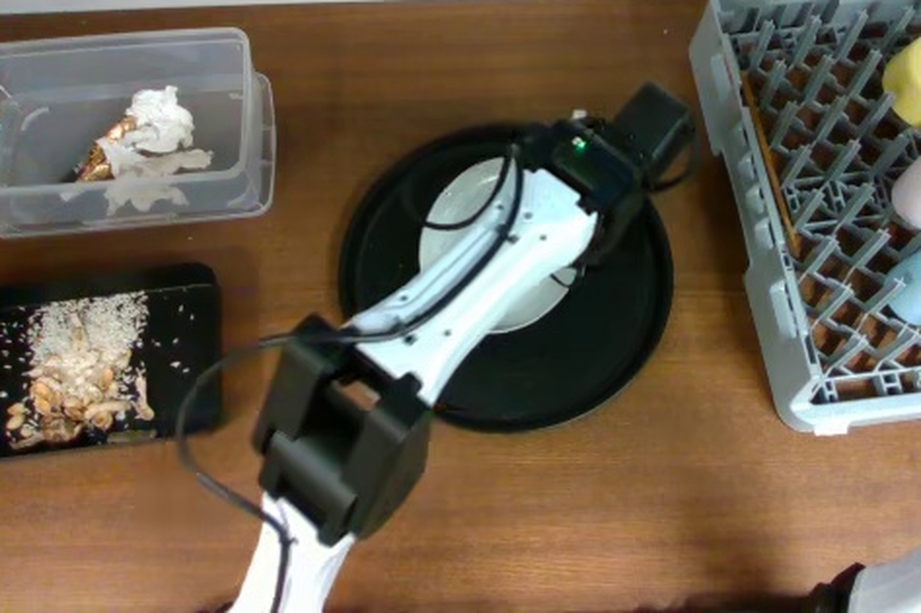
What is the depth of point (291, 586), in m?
0.590
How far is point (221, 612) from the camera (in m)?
0.707
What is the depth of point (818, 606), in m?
0.707
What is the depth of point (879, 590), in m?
0.653
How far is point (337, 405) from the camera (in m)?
0.545
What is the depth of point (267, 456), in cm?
53.3
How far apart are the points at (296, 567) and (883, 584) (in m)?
0.421
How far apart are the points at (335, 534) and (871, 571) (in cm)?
41.5
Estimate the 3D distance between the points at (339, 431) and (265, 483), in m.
0.062
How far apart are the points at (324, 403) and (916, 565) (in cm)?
41.9
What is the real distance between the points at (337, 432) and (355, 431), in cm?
1.1
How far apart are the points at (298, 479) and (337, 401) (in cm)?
5.2
